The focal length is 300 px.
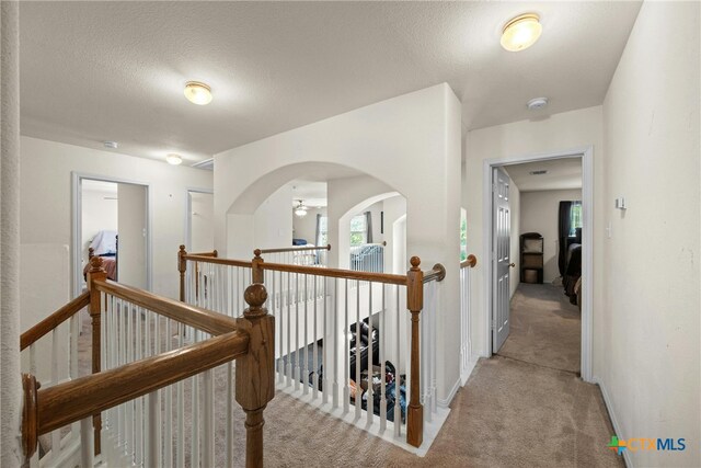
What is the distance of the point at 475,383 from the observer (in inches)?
100

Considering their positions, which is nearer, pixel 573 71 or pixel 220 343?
pixel 220 343

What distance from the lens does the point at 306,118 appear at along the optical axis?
9.43 feet

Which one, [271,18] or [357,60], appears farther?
[357,60]

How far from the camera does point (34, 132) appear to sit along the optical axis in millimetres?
3357

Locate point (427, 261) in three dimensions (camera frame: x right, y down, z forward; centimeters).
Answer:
(58, 21, 227)

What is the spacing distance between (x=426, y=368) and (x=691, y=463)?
1.21 meters

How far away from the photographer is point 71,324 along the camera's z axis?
5.23 ft

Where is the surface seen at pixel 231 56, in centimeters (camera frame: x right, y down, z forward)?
(-74, -111, 189)

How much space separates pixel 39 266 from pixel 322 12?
117 inches

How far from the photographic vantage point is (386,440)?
1840 mm

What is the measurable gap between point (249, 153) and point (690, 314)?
12.3 ft

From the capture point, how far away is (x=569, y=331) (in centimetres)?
378

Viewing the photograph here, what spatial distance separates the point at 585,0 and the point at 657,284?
1.32 metres

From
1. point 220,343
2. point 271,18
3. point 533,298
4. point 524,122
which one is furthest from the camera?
point 533,298

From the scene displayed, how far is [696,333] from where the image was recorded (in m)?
0.95

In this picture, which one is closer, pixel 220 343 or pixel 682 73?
pixel 220 343

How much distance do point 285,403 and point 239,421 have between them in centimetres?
33

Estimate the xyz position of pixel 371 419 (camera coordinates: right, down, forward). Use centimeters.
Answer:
(14, 122, 200)

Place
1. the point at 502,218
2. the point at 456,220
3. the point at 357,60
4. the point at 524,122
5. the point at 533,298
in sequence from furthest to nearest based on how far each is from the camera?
1. the point at 533,298
2. the point at 502,218
3. the point at 524,122
4. the point at 456,220
5. the point at 357,60

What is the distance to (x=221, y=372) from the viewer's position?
2641 millimetres

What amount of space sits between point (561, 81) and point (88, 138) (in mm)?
4804

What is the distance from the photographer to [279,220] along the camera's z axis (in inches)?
227
